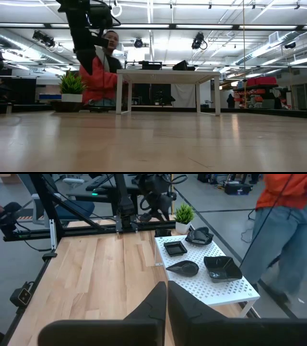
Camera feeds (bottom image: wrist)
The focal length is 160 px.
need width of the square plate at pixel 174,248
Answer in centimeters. Looks like 6.3 centimeters.
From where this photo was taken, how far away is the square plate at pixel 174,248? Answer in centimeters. That's 53.6 centimeters.
